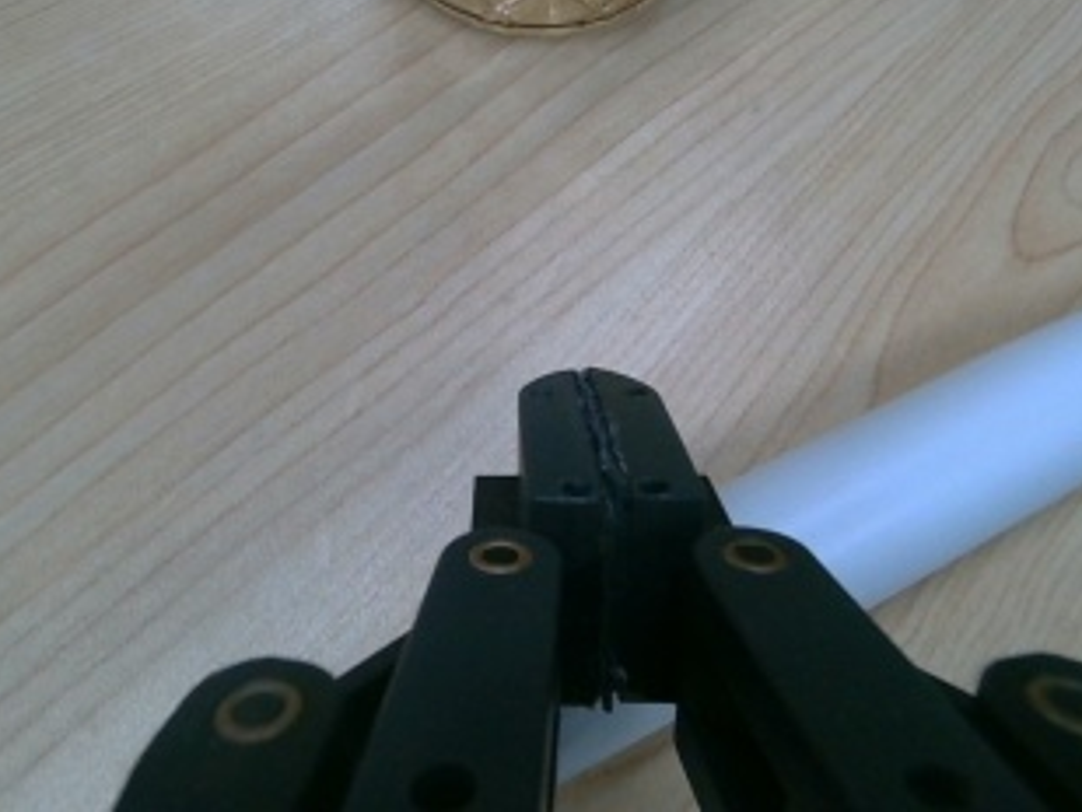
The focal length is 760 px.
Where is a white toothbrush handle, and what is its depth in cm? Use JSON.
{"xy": [985, 453], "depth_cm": 12.0}
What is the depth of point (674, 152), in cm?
15.5
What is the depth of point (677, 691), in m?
0.08
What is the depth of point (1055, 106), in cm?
16.2
